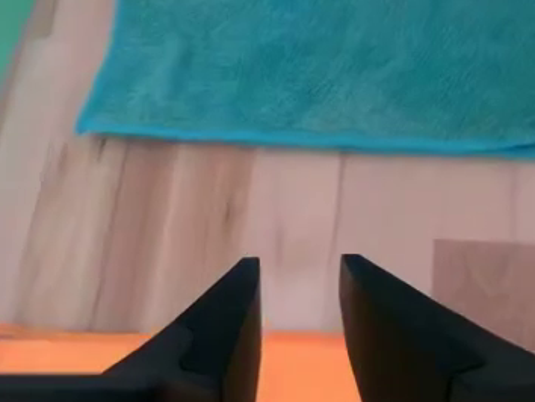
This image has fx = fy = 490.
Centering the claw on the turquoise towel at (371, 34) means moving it 5 centimetres to the right and 5 centimetres up.
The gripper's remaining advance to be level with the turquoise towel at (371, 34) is 17 centimetres.
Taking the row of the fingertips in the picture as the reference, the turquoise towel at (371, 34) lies above it.
